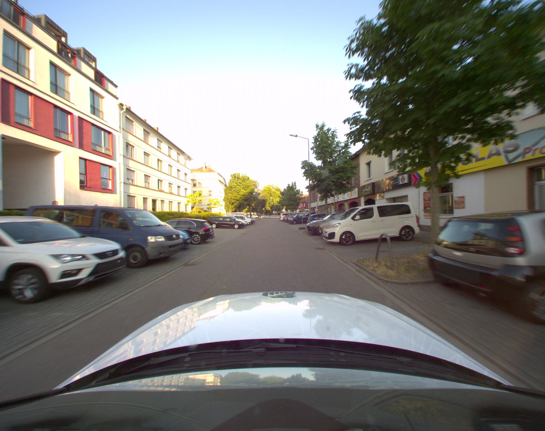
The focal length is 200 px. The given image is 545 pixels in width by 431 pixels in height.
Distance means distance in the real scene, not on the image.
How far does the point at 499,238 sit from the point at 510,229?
7.0 inches

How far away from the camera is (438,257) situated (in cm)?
390

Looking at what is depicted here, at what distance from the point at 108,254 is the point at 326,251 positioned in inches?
288

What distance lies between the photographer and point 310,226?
15.3m

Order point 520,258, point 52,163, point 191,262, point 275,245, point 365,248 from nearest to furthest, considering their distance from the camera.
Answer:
point 520,258, point 191,262, point 365,248, point 275,245, point 52,163

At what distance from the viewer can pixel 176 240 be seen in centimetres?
733

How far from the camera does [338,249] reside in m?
8.89

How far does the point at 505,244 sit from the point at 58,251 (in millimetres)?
7666

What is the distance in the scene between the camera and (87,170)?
60.9 ft

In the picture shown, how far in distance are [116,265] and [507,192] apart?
44.3ft

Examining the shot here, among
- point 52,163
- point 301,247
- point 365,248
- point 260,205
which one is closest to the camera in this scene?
point 365,248

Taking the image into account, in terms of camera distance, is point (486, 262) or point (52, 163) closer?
point (486, 262)

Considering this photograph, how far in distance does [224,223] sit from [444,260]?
22.9 meters

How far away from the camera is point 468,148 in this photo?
4612 mm

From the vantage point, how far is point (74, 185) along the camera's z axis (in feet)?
56.9

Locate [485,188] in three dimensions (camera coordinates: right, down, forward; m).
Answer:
(9.16, -1.13, 8.94)

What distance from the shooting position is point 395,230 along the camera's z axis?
991 centimetres

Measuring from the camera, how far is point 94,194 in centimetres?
1924

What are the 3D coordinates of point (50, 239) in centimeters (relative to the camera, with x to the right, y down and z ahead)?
(-478, 52, 431)

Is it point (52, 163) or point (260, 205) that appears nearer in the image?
point (52, 163)

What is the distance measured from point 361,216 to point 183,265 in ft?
30.8

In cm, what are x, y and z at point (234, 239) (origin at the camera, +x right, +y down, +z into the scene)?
(-288, 171, 1419)

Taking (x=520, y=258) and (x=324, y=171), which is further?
(x=324, y=171)
